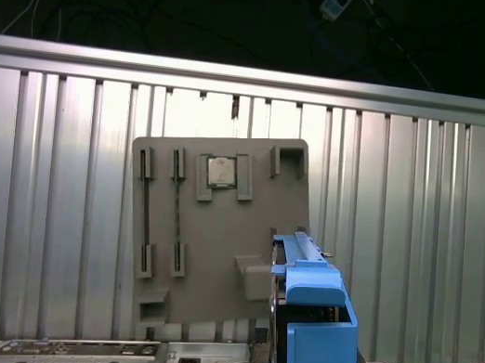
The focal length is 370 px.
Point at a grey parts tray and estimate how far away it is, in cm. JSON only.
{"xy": [213, 198], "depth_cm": 43.5}
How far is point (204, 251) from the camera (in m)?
0.433
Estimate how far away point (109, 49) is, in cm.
42.8
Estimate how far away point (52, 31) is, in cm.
118.5
